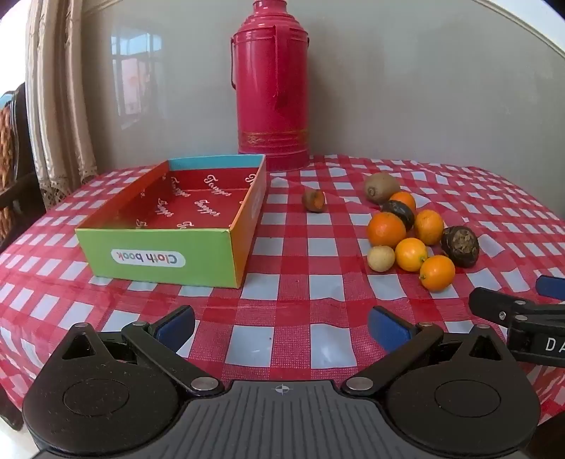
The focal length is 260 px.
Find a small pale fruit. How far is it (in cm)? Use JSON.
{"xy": [381, 255], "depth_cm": 22.5}
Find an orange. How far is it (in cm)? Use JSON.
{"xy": [438, 270], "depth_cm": 19.5}
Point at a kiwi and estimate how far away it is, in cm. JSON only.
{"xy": [381, 185], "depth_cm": 34.3}
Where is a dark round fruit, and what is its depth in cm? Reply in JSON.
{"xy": [459, 243], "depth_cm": 22.3}
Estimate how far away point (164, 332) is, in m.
0.099
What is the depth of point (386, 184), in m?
0.343
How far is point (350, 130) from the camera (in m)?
0.582
